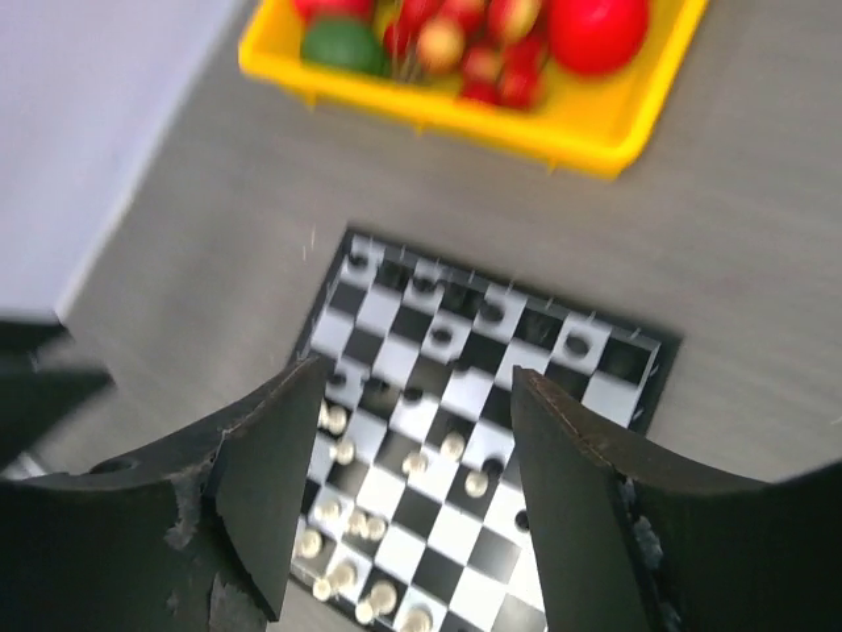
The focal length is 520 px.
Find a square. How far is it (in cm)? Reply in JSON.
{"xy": [454, 533], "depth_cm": 36.4}
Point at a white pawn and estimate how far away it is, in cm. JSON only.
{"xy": [340, 578], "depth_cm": 37.9}
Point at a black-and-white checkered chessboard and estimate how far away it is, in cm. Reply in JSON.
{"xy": [425, 335], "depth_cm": 40.2}
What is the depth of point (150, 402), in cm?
49.6
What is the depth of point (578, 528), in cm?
8.7
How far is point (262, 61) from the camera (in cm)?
45.8
